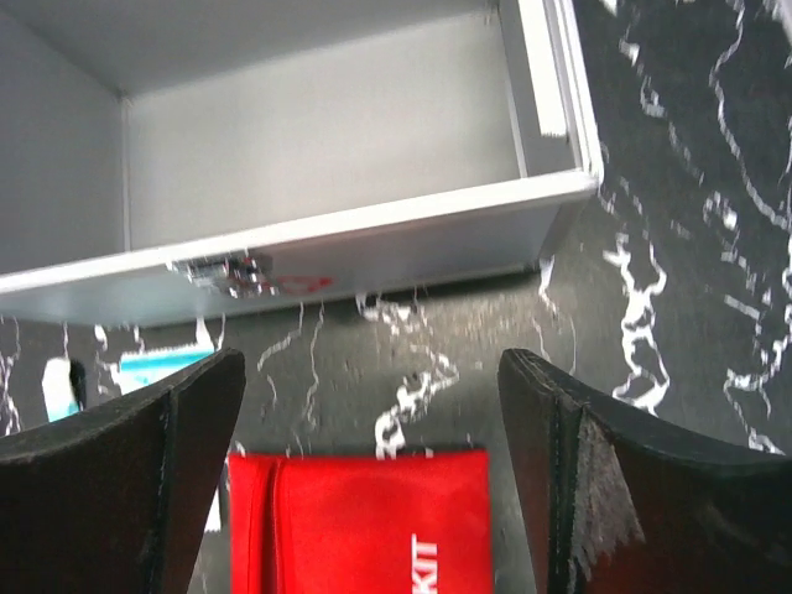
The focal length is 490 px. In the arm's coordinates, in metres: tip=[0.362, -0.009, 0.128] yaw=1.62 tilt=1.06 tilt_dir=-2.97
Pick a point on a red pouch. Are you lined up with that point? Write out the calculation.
Red pouch: pixel (319, 525)
Going straight down, the gripper lands at: (421, 368)
Offset right in the picture ≈ -0.050 m
Offset up in the picture ≈ -0.078 m
Picture right, in the arm's axes = (cos(yaw), sin(yaw)) = (cos(1.62), sin(1.62)) = (-0.049, 0.999)
Picture up, in the arm's axes = (-sin(yaw), cos(yaw)) = (-0.999, -0.049)
Move = offset right * picture right + offset up * picture up = -0.050 * (-0.049, 0.999) + (-0.078) * (-0.999, -0.049) = (0.080, -0.046) m
Goal = tip + move = (0.362, -0.009) + (0.080, -0.046) = (0.442, -0.055) m
Length of the move = sqrt(0.080^2 + (-0.046)^2) = 0.092 m
Lined up (within 0.02 m)? 0.092 >= 0.02, so no
